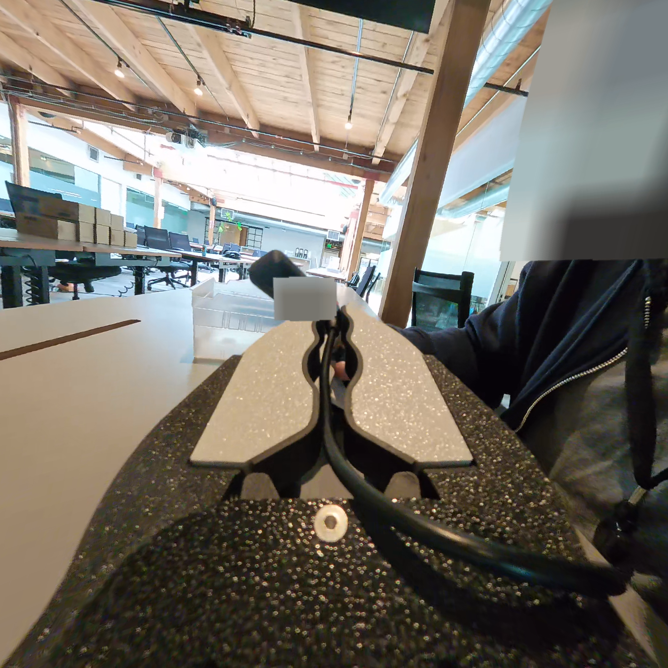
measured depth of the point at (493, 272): 3.137 metres
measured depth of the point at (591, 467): 0.246 metres
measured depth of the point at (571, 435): 0.269 metres
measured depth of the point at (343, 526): 0.049 metres
